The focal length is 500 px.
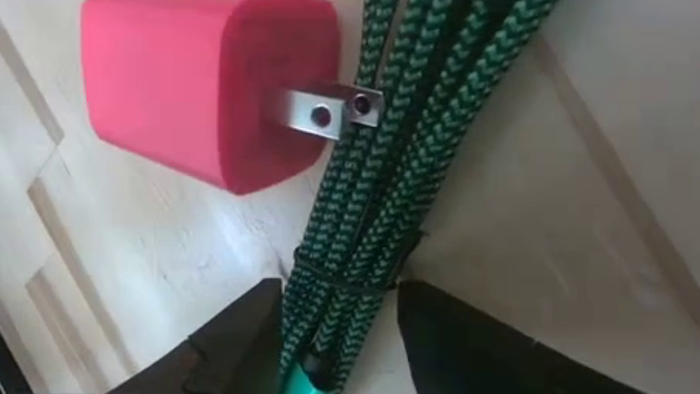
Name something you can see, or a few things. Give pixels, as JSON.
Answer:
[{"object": "coiled green braided cable", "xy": [397, 161]}, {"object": "pink wall charger", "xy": [207, 84]}]

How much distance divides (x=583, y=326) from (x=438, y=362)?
1.19 inches

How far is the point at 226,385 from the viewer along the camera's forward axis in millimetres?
59

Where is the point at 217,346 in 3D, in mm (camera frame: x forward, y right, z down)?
(70, -19, 22)

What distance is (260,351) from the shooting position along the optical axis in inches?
2.93

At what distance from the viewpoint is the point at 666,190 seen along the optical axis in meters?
0.083

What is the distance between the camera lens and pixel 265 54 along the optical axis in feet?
0.289

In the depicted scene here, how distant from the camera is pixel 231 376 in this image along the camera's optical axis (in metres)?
0.062

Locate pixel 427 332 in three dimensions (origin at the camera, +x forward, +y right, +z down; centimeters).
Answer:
(9.2, 1.4, 2.5)

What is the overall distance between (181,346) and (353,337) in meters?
0.044

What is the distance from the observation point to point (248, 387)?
0.066 m

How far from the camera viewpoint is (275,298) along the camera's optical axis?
93 mm

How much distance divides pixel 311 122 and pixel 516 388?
2.07 inches

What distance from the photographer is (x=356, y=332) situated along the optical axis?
0.345 ft
